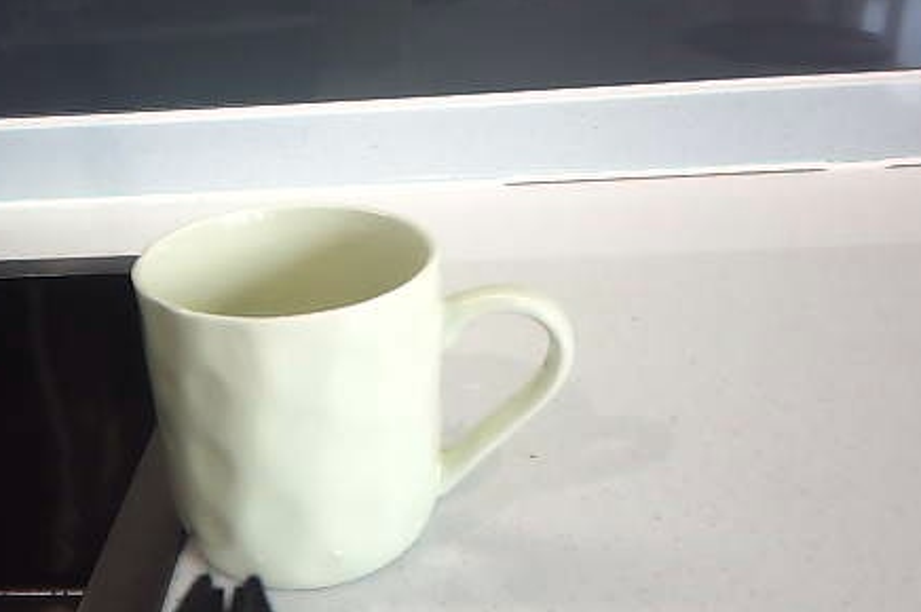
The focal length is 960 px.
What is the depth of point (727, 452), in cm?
32.9
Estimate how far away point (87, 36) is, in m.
0.614
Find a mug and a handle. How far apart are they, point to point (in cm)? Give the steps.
Mug: at (298, 326), depth ≈ 25.4 cm
Handle: at (467, 304), depth ≈ 28.5 cm
Difference in the image plane ≈ 5.0 cm
Depth difference = 28.5 - 25.4 = 3.1 cm
Total distance = √(difference in the image plane² + depth difference²) = √(5.0² + 3.1²) = 5.9 cm
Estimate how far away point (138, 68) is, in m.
0.620
